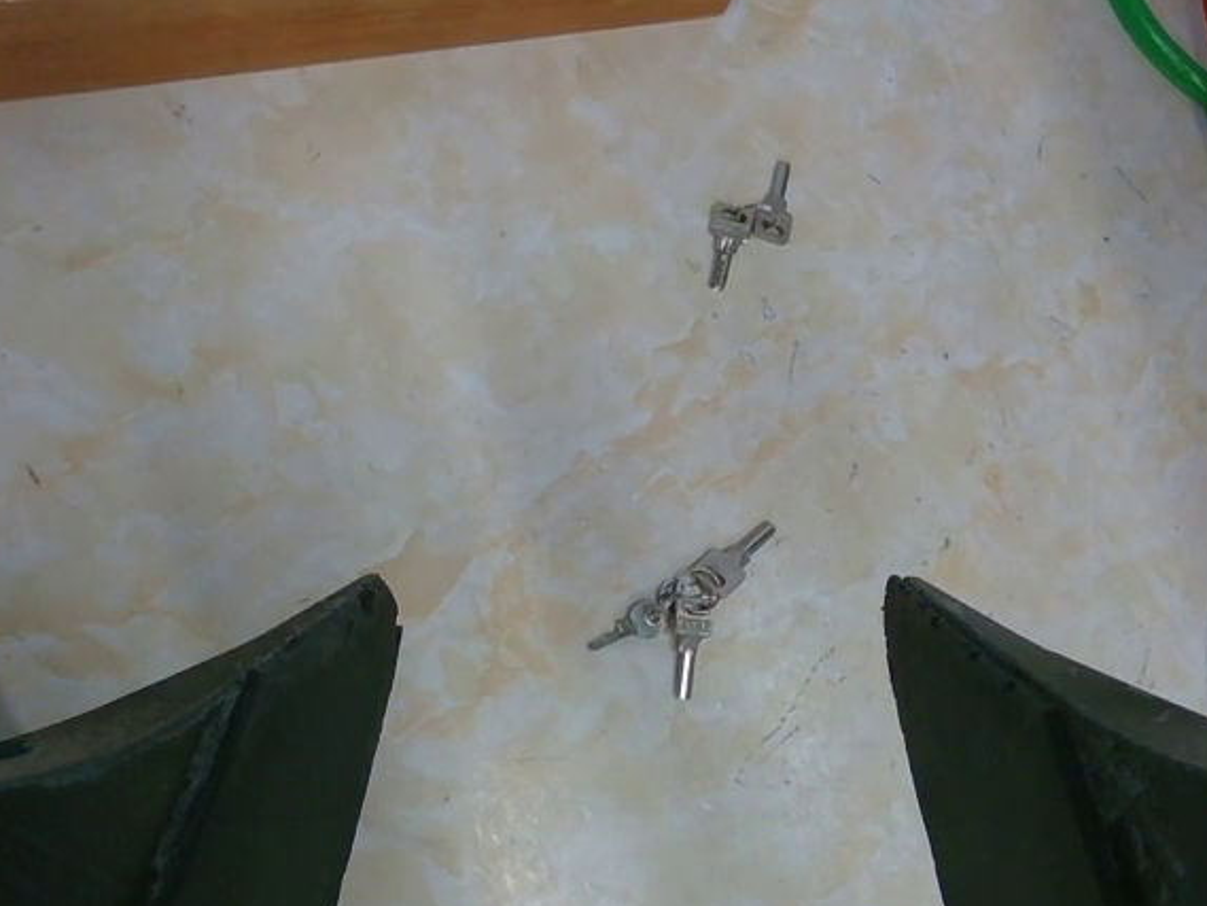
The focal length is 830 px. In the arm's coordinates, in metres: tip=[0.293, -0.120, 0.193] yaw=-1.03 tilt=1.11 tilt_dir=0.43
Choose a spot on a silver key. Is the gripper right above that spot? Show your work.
Silver key: at (722, 567)
Going straight down, the gripper lands at: (547, 645)
Offset right in the image ≈ 0.070 m
Offset up in the image ≈ 0.031 m
Image right, in the arm's axes = (cos(yaw), sin(yaw)) = (cos(-1.03), sin(-1.03)) = (0.515, -0.857)
Image up, in the arm's axes = (-sin(yaw), cos(yaw)) = (0.857, 0.515)
Move = offset right · image right + offset up · image up = 0.070 · (0.515, -0.857) + 0.031 · (0.857, 0.515) = (0.063, -0.044) m
Target = tip + move = (0.293, -0.120) + (0.063, -0.044) = (0.356, -0.164) m
Distance to move = √(0.063² + (-0.044)²) = 0.077 m
Lined up (within 0.02 m)? 0.077 ≥ 0.02, so no
